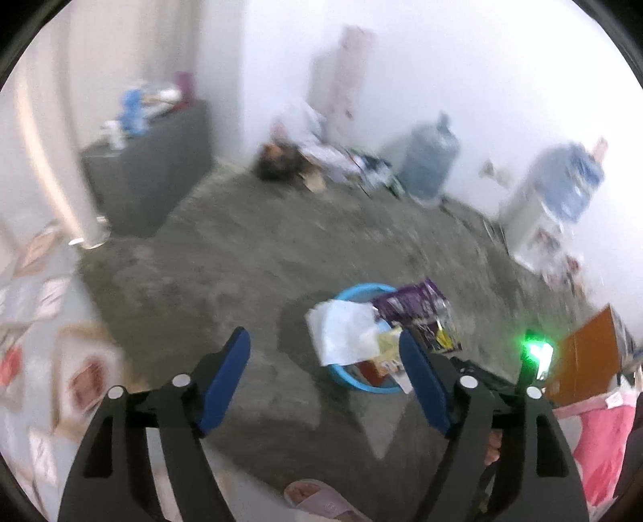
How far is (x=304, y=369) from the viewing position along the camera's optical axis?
0.612 metres

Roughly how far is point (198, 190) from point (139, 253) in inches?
16.57

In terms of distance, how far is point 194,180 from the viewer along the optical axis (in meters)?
0.983

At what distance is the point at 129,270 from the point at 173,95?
71.6cm

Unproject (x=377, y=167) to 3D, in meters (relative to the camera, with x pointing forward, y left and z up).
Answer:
(1.134, -0.286, 0.501)

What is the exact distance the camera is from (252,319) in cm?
68.1

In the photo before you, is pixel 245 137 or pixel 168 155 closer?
pixel 168 155

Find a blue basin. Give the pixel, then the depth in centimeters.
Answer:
(363, 384), 44.2 centimeters

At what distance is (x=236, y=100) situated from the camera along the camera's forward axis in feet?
2.834

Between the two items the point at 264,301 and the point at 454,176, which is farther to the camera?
the point at 454,176

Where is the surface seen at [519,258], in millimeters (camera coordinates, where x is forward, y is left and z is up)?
(1023, -1088, 50)

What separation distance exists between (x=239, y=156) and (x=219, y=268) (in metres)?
0.645

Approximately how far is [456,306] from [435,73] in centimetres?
107.7

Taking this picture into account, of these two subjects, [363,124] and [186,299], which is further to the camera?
[363,124]

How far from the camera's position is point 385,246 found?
927 millimetres

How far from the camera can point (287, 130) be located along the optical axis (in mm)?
1118

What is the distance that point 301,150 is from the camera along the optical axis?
109.0 centimetres

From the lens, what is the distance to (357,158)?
44.76 inches

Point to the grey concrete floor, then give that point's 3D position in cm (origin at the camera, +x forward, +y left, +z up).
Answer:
[225,257], at (80.2, 32.5, 3.4)
